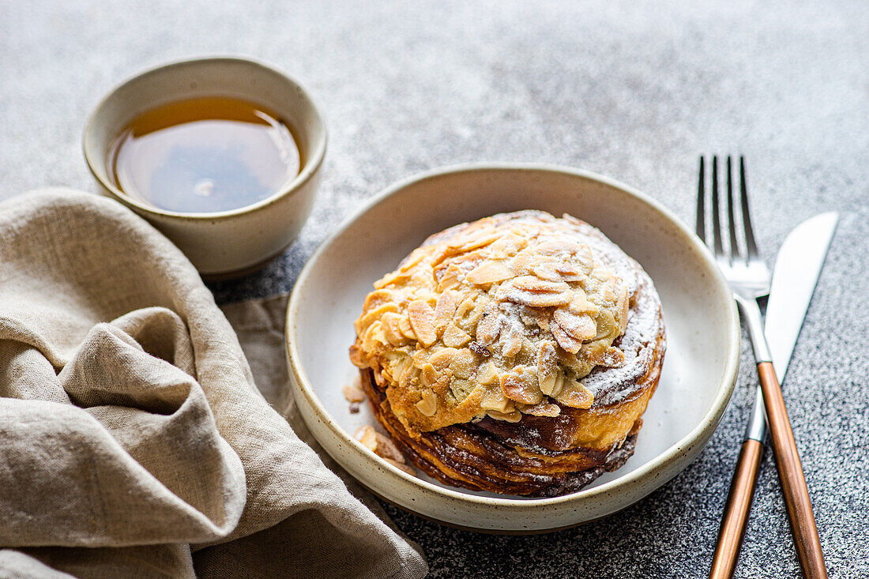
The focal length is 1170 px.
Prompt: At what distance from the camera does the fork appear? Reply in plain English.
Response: Roughly 43.8 centimetres from the viewpoint.

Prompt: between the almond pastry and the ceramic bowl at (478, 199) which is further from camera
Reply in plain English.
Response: The ceramic bowl is further away.

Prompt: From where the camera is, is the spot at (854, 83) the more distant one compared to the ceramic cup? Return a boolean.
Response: true

